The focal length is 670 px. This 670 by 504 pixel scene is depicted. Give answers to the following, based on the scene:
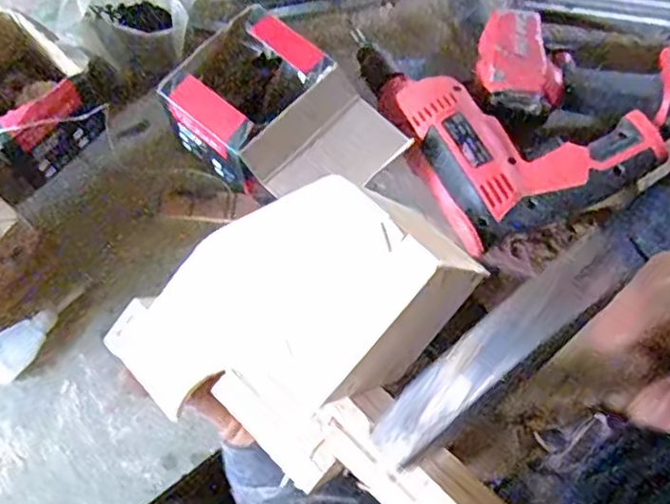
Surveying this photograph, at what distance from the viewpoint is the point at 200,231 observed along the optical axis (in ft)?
1.884

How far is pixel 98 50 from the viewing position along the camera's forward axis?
0.558 metres

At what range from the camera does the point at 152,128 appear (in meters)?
0.586

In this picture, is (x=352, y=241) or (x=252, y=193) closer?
(x=352, y=241)

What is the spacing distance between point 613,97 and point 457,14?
0.174 m

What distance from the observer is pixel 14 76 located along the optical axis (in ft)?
1.901

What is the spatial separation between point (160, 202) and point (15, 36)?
0.190m

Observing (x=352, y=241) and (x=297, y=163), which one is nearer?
(x=352, y=241)

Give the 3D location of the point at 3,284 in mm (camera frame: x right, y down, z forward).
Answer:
(-256, 25, 512)

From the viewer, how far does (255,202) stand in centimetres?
58.0

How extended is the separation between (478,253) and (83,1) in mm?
379

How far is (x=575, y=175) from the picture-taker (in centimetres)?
52.4

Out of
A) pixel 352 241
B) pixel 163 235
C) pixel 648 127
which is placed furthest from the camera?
pixel 163 235

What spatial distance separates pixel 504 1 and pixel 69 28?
0.393 m

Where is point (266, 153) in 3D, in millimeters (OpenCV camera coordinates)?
(-54, -77, 527)

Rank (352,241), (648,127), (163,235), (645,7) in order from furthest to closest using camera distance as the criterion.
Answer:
(645,7), (163,235), (648,127), (352,241)

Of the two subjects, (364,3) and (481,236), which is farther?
(364,3)

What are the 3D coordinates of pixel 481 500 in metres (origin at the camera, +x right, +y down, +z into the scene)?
(0.052, 0.088, 0.239)

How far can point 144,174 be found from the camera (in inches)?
22.94

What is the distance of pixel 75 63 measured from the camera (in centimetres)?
55.0

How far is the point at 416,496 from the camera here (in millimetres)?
229

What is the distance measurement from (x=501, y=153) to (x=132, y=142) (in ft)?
1.036

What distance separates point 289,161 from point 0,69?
0.886 feet
